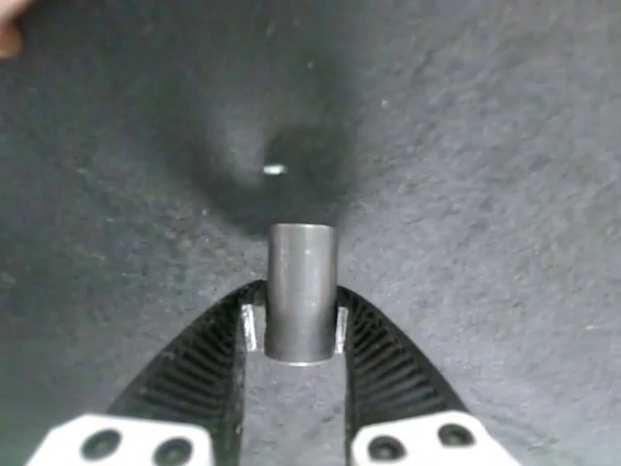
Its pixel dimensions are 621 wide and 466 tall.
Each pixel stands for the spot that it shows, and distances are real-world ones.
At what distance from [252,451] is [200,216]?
0.117 metres

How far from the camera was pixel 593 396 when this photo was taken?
6.77 inches

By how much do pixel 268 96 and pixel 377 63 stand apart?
32mm

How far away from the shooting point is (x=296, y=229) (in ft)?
0.374

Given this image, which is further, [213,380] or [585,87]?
[585,87]

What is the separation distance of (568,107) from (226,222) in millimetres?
107

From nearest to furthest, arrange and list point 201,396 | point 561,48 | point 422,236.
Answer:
point 201,396
point 561,48
point 422,236

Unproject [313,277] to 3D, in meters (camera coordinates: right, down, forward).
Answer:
(-0.002, 0.011, 0.114)

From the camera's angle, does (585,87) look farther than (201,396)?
Yes

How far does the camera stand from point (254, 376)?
0.173 metres

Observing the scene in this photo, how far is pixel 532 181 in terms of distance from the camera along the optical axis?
0.435 feet

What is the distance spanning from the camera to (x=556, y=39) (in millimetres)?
115

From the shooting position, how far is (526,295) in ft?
0.497

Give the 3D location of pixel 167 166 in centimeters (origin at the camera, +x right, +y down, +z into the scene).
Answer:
(-4.7, -2.1, 13.5)

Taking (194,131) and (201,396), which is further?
(194,131)

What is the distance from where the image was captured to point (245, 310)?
11.7cm

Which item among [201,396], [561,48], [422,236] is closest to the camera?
[201,396]

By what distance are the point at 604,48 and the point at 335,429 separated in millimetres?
165

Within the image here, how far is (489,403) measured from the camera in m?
0.175

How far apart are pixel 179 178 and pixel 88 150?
28 millimetres

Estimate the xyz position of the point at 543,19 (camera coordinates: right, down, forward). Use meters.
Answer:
(0.057, -0.055, 0.113)

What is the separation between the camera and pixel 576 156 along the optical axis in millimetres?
129

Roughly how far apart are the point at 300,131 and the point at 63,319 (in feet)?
0.378
